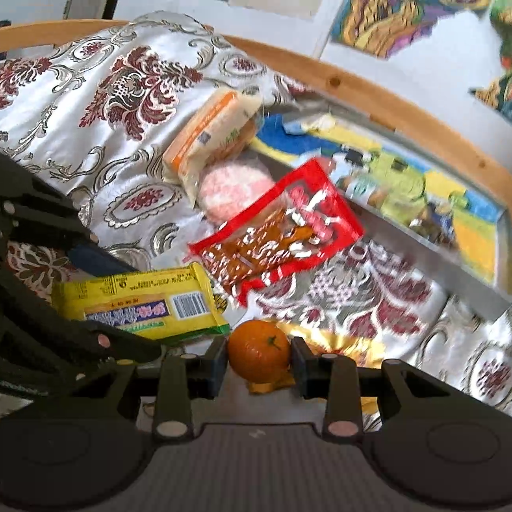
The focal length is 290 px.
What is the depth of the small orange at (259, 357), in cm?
15.2
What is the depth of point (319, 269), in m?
0.243
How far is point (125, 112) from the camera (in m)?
0.294
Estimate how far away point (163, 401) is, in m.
0.067
